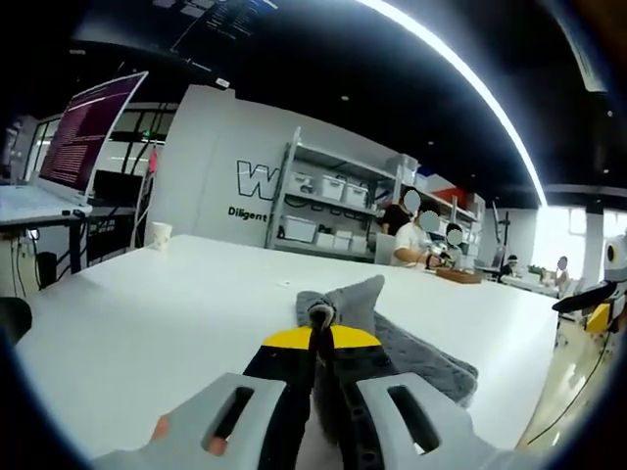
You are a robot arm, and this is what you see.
[INFO] the spot at pixel <439, 185> depth: 399 centimetres
[INFO] sensor-to-spot at pixel <294, 326> distance: 32 centimetres
[INFO] camera range to the spot at pixel <436, 296>: 68 centimetres
[INFO] the spot at pixel <429, 223>/the spot at pixel <342, 213> farther from lens: The spot at pixel <342, 213>
[INFO] the spot at pixel <429, 223> ↔ the spot at pixel <373, 153> distance: 205 centimetres
